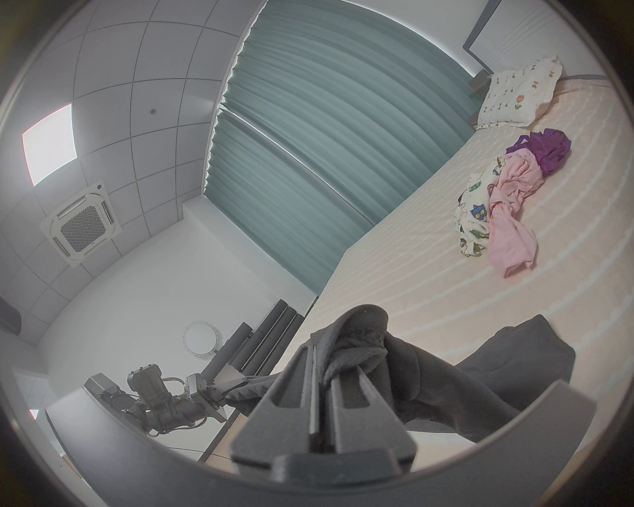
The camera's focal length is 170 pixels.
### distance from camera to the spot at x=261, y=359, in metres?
1.96

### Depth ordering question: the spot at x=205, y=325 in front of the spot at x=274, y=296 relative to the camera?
yes

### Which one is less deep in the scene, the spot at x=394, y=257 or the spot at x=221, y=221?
spot at x=394, y=257

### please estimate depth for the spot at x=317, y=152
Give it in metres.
1.61

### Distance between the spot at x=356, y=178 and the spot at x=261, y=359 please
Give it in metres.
2.44

